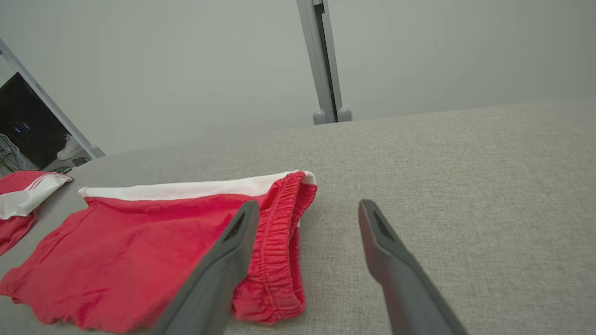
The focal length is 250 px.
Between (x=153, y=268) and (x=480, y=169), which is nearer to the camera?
(x=153, y=268)

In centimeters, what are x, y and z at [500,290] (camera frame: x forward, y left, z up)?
(14.2, -12.7, -7.7)

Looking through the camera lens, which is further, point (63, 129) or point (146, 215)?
point (63, 129)

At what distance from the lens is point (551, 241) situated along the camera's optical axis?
157 millimetres

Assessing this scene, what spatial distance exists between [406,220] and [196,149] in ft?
1.181

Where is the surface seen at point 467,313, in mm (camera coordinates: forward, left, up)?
(137, -102, -88)

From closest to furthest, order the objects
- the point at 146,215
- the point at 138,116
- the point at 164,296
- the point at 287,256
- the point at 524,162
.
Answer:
the point at 287,256 < the point at 164,296 < the point at 524,162 < the point at 146,215 < the point at 138,116

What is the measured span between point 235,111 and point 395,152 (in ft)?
2.002

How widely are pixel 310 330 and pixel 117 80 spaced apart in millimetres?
951

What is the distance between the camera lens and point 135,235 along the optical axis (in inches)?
8.66

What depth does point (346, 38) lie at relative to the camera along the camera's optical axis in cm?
59.5

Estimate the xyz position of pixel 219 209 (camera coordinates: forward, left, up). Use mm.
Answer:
(227, 72, -39)

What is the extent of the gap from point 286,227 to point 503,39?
2.170ft

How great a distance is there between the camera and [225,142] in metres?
0.431

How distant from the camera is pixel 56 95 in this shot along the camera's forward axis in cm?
89.2

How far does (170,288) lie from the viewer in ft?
0.550

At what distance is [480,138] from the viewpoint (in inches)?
10.55

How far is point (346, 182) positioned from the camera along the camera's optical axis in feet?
0.832

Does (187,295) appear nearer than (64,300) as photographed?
Yes

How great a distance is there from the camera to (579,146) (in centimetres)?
22.4

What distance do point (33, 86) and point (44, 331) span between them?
108.0cm

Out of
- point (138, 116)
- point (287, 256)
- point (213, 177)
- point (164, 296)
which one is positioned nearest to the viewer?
point (287, 256)

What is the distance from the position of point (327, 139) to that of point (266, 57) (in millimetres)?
421
